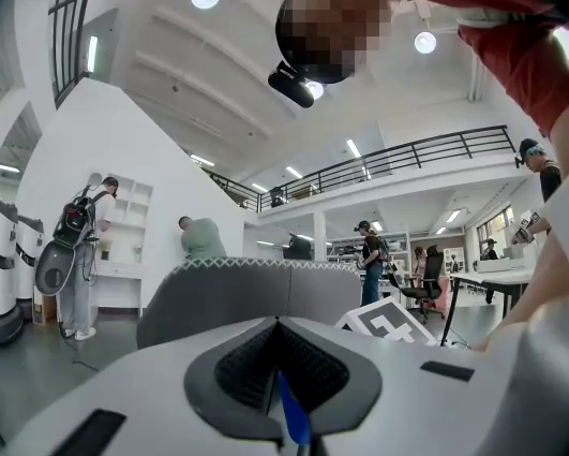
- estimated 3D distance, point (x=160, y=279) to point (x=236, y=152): 5.69 metres
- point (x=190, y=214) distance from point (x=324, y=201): 3.18 metres
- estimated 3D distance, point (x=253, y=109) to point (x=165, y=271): 5.14 metres
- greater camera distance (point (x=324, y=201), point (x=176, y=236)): point (x=324, y=201)
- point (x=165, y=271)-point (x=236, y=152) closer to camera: point (x=165, y=271)
